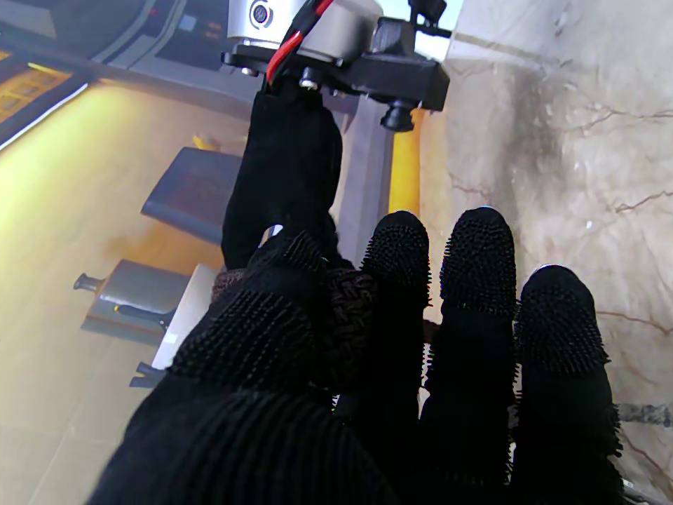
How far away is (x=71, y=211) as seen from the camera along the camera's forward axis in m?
0.534

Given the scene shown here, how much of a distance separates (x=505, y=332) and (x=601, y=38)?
0.267m

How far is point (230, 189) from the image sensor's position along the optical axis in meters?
0.627

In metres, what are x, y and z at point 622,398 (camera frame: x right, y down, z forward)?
(0.144, 0.073, 0.179)

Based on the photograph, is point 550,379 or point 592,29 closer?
point 550,379

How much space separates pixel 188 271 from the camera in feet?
1.717

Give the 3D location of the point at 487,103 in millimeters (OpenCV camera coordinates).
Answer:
(183, -180, 457)

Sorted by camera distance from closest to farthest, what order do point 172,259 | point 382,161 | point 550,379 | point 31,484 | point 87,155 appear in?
point 550,379, point 31,484, point 172,259, point 87,155, point 382,161

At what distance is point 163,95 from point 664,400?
0.826 meters

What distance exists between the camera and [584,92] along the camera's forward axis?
264mm

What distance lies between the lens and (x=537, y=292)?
0.101m

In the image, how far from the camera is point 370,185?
0.725 meters

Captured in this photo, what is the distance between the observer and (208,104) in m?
0.748

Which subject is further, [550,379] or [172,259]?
[172,259]

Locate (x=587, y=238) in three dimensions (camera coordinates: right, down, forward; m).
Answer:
(0.158, -0.009, 0.231)

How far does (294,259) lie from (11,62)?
2.921 ft

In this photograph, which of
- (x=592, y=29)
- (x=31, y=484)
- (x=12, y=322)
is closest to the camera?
(x=592, y=29)

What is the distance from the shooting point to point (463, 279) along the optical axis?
10.9cm

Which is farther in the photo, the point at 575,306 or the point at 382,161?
the point at 382,161

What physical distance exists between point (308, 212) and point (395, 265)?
88mm

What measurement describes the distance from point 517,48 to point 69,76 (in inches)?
29.29

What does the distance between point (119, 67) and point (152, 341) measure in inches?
23.08

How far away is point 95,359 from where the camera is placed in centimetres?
43.1
